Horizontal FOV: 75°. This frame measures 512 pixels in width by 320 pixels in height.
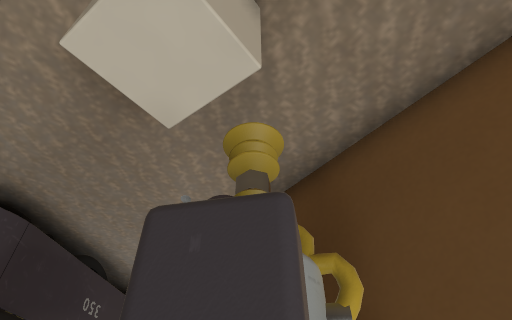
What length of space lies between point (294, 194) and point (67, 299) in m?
0.381

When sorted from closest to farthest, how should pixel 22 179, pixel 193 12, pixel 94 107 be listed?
pixel 193 12
pixel 94 107
pixel 22 179

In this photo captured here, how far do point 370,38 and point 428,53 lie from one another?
0.195 ft

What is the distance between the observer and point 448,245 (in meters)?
0.259

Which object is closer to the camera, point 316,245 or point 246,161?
point 246,161

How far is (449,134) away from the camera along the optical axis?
0.299 meters

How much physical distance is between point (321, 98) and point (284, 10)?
0.101m

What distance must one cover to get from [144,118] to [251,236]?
0.332 m

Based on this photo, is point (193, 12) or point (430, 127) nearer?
point (193, 12)

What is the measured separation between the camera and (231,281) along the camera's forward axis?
56 millimetres

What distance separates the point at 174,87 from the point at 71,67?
0.156m

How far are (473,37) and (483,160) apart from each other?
0.114m

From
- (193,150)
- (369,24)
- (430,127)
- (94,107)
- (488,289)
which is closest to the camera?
(488,289)

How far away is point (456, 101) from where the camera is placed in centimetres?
30.8

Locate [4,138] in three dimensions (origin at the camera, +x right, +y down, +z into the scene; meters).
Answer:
(-0.293, -0.025, 0.386)

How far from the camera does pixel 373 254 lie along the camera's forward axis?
1.009ft

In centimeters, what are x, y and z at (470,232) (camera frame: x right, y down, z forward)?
(16.2, 5.5, 25.0)

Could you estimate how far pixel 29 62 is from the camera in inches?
12.30

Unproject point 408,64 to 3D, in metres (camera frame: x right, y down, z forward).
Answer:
(0.145, -0.091, 0.315)

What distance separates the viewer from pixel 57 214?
505 mm

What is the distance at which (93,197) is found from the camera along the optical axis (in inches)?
18.60

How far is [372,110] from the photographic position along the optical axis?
1.170 ft

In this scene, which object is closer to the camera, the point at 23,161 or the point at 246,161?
the point at 246,161
